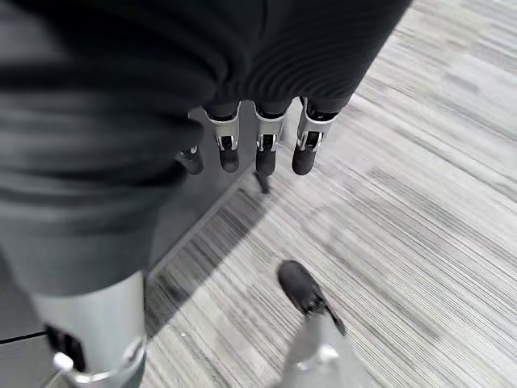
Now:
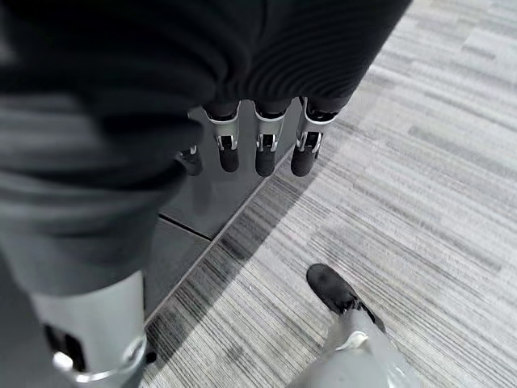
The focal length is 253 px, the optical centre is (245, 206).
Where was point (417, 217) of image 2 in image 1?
[363, 273]
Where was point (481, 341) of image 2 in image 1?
out of view
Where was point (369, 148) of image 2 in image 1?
[326, 187]
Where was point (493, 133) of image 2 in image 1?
[459, 184]
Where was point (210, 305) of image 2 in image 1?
hidden
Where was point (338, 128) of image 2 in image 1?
hidden
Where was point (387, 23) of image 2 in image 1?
on the gripper
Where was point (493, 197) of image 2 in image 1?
[447, 259]
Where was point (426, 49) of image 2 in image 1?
[403, 74]
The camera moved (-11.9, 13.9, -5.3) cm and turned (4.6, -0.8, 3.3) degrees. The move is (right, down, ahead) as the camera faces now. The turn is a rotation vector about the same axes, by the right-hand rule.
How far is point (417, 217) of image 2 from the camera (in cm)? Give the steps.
Same point in image 1: (363, 273)
Lens distortion: small
Corrected for the turn = (363, 273) rotated by (-4.6, 0.8, -3.3) degrees = (375, 288)
Disparity in y = 288 - 217 = 71 px
Pixels from centre = 288 - 206 = 82 px
Depth = (focal length * move down - pixels from centre * move ahead) / disparity = (253 * 13.9 - 82 * (-5.3)) / 71 = (3516.7 - (-434.6)) / 71 = 3951.3 / 71 = 55.7 cm
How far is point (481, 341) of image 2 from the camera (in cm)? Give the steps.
Same point in image 1: out of view, so can't triangulate
Depth ≈ 46.5 cm
